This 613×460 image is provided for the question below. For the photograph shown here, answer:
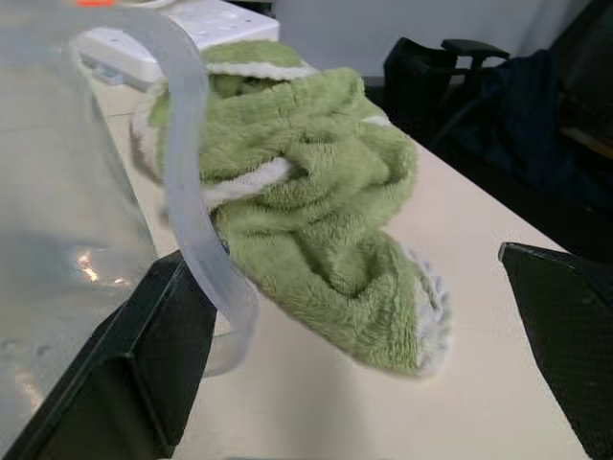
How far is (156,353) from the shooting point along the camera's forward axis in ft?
0.208

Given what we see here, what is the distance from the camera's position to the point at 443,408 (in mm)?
150

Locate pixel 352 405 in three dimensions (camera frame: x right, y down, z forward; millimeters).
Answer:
(19, 67, 144)

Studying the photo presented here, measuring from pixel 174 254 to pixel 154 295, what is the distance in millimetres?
13

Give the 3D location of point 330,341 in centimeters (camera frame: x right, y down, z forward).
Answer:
(1.2, 4.8, 16.3)

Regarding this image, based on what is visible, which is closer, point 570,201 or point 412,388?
point 412,388

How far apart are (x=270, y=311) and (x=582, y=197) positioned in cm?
98.5

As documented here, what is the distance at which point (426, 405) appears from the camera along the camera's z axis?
0.149 meters

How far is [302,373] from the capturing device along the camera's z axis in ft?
0.493

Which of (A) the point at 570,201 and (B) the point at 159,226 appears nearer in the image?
(B) the point at 159,226

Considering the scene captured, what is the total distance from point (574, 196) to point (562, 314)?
100.9 cm

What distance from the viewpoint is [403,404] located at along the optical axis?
0.485 ft

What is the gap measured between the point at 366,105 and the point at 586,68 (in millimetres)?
894

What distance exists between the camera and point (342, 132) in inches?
7.61

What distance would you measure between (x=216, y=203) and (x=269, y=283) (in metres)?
0.047

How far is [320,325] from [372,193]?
0.243ft

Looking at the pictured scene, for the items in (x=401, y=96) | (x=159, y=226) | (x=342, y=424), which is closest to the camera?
(x=342, y=424)

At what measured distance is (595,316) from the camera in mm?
66

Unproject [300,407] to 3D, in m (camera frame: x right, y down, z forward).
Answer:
(-0.001, 0.066, 0.140)

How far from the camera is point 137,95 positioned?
278 millimetres

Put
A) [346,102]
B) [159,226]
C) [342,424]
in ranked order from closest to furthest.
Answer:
[342,424]
[159,226]
[346,102]

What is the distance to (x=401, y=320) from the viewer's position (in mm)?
160

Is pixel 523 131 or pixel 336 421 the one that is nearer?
pixel 336 421
